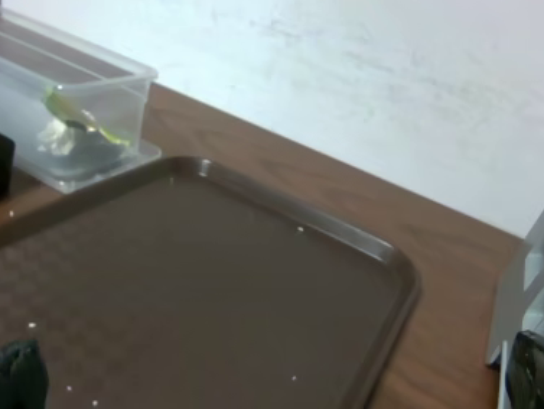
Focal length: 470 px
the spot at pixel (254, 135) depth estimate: 26.7 inches
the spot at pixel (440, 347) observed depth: 14.7 inches
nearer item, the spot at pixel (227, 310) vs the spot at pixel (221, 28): The spot at pixel (227, 310)
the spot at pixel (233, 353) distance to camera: 12.6 inches
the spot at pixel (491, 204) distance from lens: 22.9 inches
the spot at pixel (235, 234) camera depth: 17.4 inches
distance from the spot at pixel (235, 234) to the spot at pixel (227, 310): 4.0 inches
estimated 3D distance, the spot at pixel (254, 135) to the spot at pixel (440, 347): 15.9 inches
